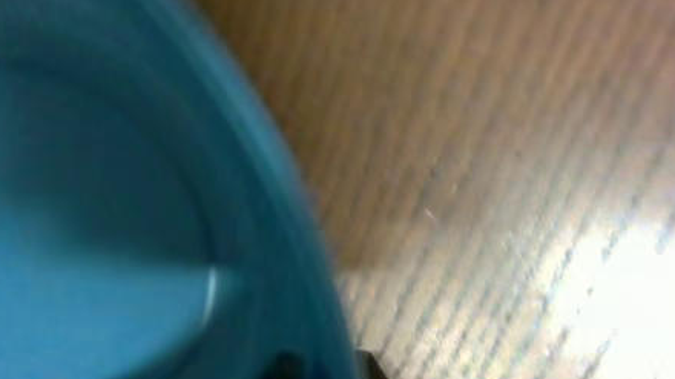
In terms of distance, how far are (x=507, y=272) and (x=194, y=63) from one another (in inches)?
3.30

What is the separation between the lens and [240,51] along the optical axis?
107 mm

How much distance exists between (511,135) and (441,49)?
24 mm

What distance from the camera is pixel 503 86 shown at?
0.344ft

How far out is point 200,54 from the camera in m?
0.107

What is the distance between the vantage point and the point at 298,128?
110 millimetres

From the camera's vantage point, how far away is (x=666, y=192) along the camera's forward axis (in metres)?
0.108

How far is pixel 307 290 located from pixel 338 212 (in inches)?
0.80

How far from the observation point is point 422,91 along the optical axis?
106mm

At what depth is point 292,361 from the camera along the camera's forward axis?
8.4cm

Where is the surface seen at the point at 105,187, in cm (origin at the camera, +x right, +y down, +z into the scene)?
(-5.4, 0.0, 11.3)

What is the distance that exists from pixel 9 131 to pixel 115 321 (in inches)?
2.00

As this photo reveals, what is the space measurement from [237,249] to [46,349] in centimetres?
5.8

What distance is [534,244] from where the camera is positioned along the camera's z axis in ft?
0.369

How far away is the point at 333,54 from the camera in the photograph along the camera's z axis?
0.106m

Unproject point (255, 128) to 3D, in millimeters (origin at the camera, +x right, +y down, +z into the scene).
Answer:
(-18, -13, 110)

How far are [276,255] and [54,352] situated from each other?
0.064 metres

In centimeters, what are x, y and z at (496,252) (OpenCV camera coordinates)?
(3.6, 1.4, 11.4)
